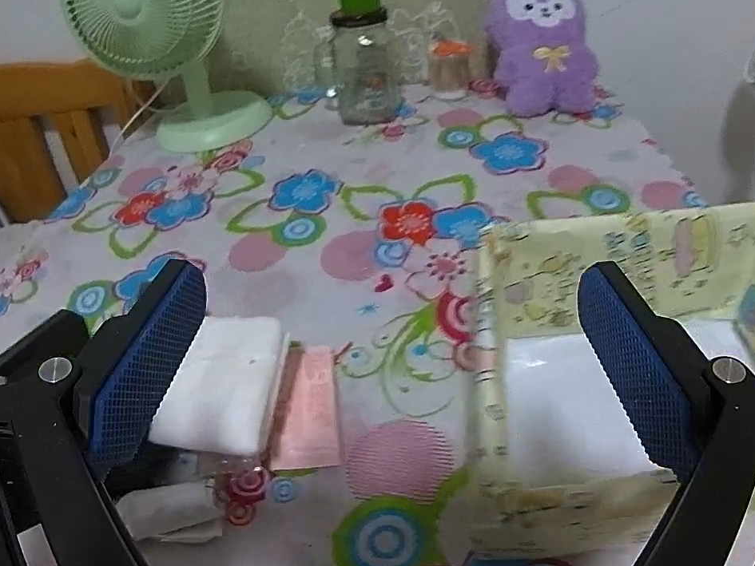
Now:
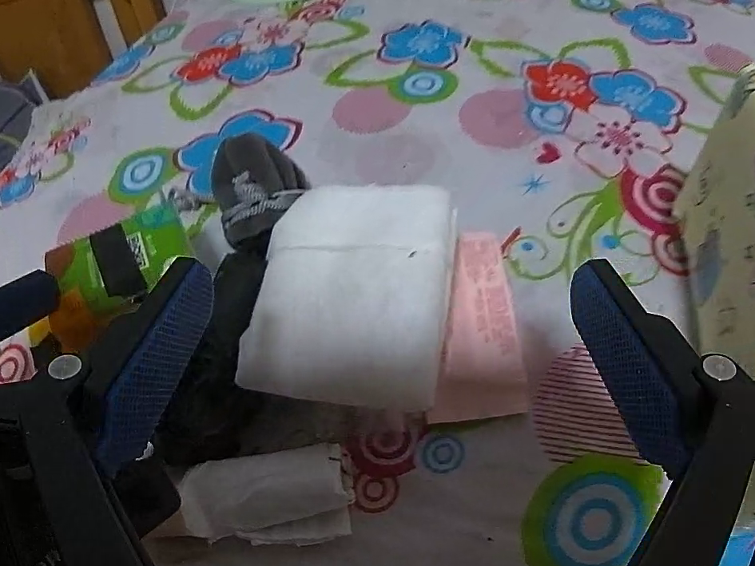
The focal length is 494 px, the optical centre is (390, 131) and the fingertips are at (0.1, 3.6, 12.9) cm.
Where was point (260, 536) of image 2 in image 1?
[165, 536]
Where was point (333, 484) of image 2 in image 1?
[207, 501]
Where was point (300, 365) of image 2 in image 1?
[184, 427]
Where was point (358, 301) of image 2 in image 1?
[217, 390]
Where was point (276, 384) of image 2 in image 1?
[170, 439]
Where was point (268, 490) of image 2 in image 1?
[170, 508]
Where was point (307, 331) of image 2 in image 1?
[188, 408]
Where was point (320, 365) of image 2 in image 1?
[195, 427]
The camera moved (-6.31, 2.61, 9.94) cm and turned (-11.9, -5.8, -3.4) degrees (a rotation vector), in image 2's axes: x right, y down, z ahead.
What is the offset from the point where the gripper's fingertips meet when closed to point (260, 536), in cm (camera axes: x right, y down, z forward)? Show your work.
Same point in image 1: (165, 536)
Lens distortion: too large to triangulate
Depth by eye ≈ 11.9 cm
Right of the camera ≈ -4.4 cm
Down from the camera ≈ 13.6 cm
Offset = (right, down, depth) - fingertips = (-4.4, 13.6, 11.9) - (0.1, 3.6, 12.9) = (-4.5, 10.0, -1.0) cm
Between the fingers? no
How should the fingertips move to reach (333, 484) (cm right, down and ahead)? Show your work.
Same point in image 1: (207, 501)
Lens distortion: too large to triangulate
Depth by eye ≈ 12.8 cm
Right of the camera ≈ -1.8 cm
Down from the camera ≈ 11.4 cm
Offset = (right, down, depth) - fingertips = (-1.8, 11.4, 12.8) - (0.1, 3.6, 12.9) = (-1.9, 7.8, -0.1) cm
Between the fingers? no
